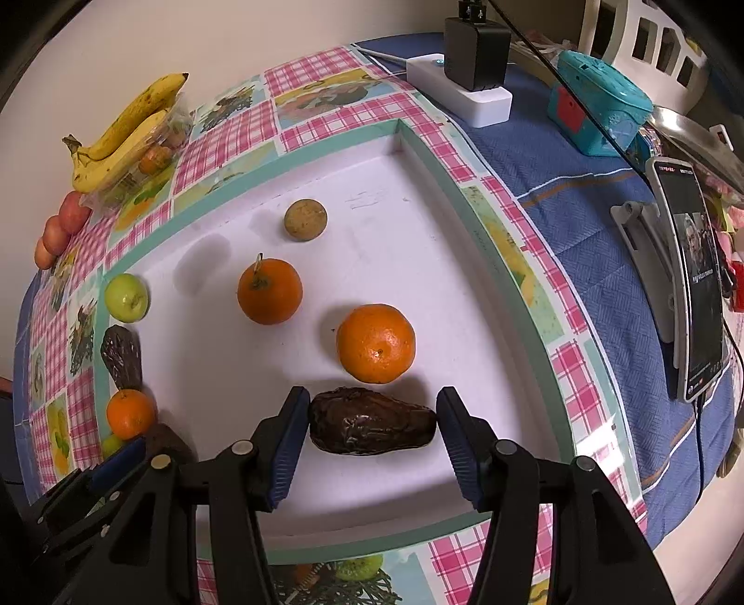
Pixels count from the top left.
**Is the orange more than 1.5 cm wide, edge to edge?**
Yes

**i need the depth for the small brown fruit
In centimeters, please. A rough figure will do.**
Approximately 15 cm

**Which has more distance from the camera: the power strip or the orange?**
The power strip

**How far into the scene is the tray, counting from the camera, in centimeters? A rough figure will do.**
Approximately 16 cm

